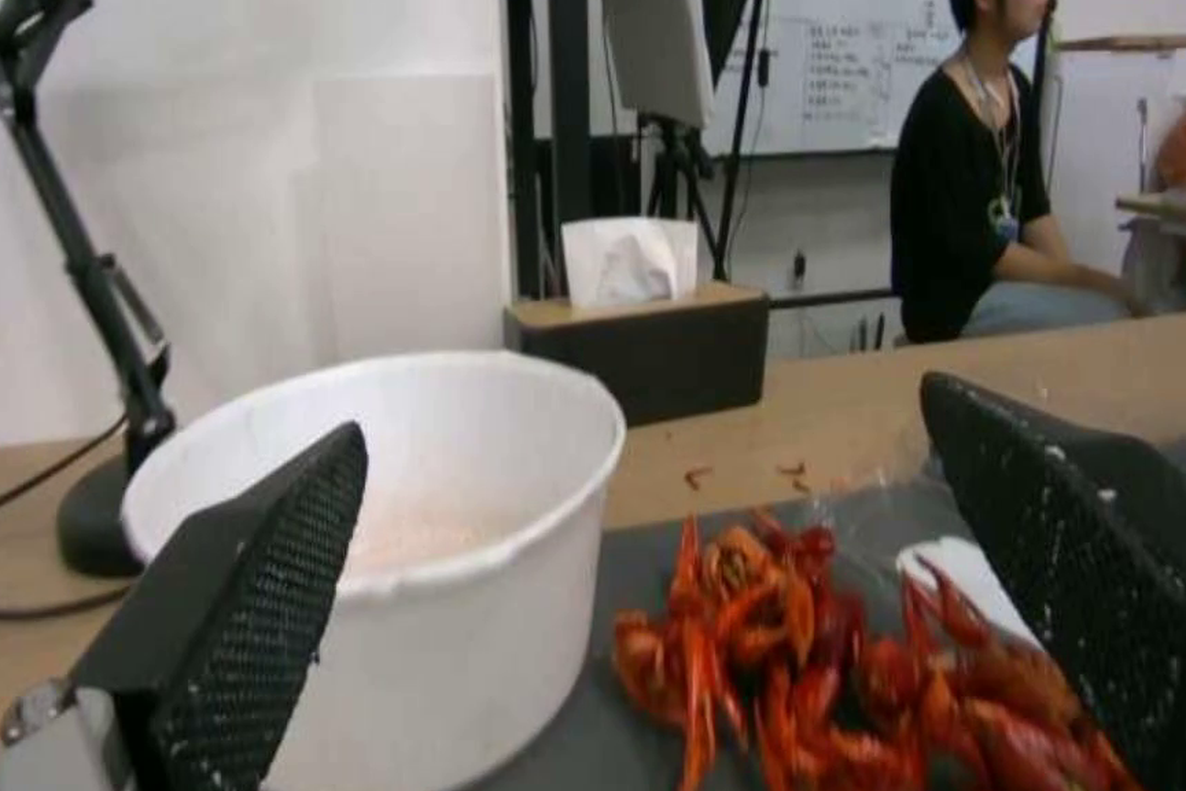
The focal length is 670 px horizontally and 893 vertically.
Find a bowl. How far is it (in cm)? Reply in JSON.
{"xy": [472, 521], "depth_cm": 40.2}
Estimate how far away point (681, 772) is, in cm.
28.0
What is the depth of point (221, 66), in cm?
55.9
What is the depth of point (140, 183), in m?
0.564
